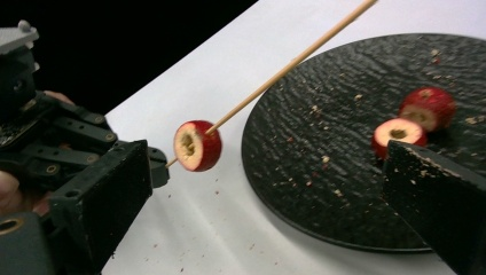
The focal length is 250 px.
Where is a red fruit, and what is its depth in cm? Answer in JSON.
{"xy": [197, 146], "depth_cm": 13.6}
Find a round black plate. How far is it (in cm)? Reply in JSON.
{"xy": [313, 167], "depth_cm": 19.0}
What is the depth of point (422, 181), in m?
0.075
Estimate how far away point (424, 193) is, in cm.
7.4
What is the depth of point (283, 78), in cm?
26.5
